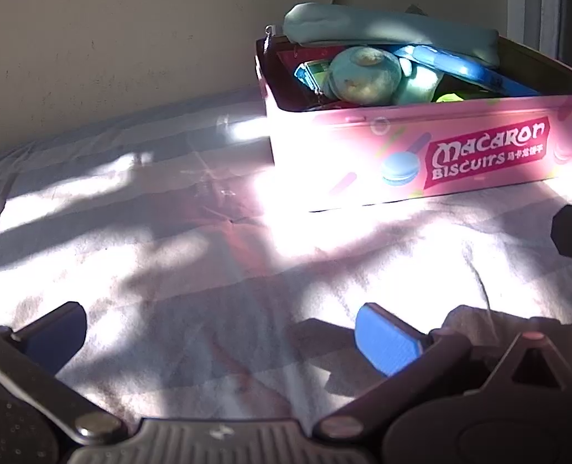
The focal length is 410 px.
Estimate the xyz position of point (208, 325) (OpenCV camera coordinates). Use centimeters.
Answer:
(-4.0, 5.0, 21.2)

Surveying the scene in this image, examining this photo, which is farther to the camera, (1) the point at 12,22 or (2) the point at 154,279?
(1) the point at 12,22

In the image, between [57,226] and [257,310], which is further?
[57,226]

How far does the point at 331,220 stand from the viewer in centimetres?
27.3

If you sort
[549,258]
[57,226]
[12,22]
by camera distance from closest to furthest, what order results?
[549,258] → [57,226] → [12,22]

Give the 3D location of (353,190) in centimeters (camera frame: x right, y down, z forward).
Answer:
(4.5, -2.7, 27.3)

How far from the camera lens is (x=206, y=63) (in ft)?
1.637

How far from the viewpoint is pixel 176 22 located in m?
0.455

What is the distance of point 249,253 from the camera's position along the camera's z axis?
255 millimetres

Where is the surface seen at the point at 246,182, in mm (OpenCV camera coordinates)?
(-31, -39, 320)

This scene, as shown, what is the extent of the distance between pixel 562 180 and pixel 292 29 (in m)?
0.273

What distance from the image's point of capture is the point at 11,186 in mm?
363

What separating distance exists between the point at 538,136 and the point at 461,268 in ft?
0.418

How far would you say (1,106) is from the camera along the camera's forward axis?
0.435 metres

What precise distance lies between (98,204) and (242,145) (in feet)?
0.461

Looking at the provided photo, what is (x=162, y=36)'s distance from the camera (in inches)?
18.13

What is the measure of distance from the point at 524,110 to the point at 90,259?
32.1 cm

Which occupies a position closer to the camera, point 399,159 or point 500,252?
point 500,252

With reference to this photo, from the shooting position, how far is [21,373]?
6.7 centimetres

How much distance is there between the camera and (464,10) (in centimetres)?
55.6

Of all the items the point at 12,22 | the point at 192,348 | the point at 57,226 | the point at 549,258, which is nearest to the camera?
the point at 192,348

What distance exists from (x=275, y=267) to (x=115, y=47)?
15.13 inches

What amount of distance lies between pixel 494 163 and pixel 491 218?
0.139 ft
